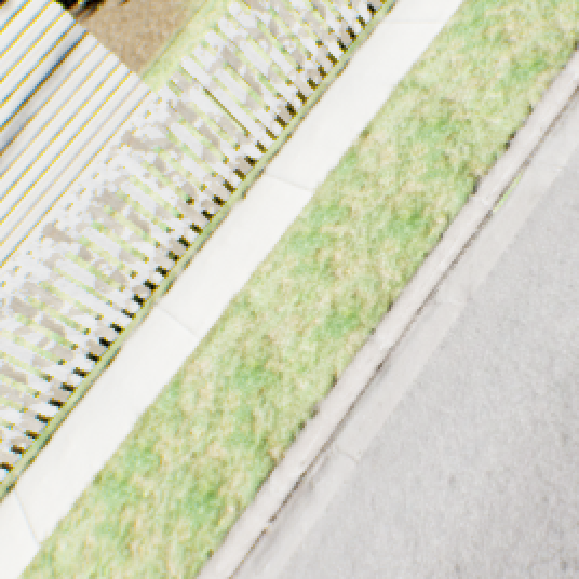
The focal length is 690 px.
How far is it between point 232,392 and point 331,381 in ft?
3.58

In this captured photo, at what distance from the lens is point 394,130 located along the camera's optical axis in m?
6.55

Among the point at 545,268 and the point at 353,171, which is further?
the point at 353,171

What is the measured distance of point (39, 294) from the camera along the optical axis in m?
7.50

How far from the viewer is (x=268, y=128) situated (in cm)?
811

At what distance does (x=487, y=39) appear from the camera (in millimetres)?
6358

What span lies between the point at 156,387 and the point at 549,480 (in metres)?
4.11

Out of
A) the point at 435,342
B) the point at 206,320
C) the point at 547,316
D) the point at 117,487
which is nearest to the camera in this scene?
the point at 547,316

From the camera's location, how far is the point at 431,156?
5928mm

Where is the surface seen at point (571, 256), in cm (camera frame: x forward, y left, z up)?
(441, -192, 23)

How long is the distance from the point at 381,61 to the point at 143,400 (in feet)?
13.8

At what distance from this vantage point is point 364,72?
25.0 feet

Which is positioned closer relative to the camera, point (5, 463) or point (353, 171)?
point (353, 171)

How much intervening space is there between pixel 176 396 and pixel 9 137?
499 centimetres

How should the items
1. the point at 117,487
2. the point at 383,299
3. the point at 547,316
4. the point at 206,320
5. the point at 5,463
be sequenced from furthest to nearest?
the point at 5,463 → the point at 206,320 → the point at 117,487 → the point at 383,299 → the point at 547,316

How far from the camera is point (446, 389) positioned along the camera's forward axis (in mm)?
4534

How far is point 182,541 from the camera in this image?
5.34 m

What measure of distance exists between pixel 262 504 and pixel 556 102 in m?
3.78

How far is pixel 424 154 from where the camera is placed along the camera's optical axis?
19.7ft

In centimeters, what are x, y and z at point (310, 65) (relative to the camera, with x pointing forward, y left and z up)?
(813, -31, 252)

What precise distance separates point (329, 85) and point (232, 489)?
4712mm

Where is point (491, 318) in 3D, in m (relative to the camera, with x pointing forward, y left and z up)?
(4.60, -1.41, -0.20)

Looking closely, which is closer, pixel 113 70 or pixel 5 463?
pixel 5 463
